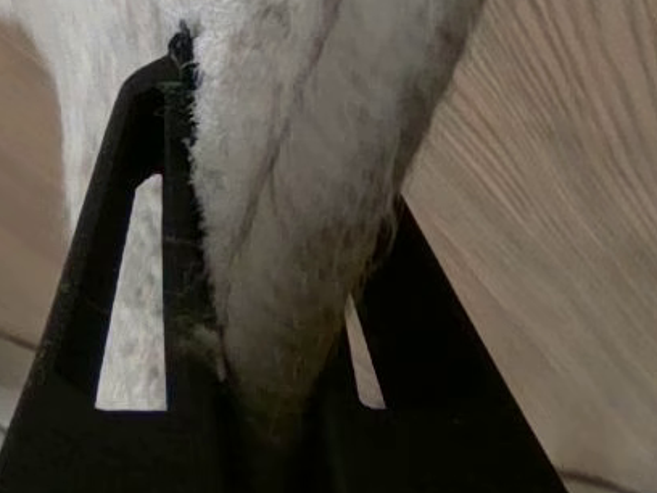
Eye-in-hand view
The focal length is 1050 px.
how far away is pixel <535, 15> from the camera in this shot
34.8 cm.

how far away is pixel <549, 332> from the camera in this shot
59.3 cm.

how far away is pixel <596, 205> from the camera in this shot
45.5 cm.

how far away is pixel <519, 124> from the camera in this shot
41.4 cm.

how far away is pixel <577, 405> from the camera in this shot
67.6 cm.

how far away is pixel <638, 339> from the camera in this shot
56.4 cm.

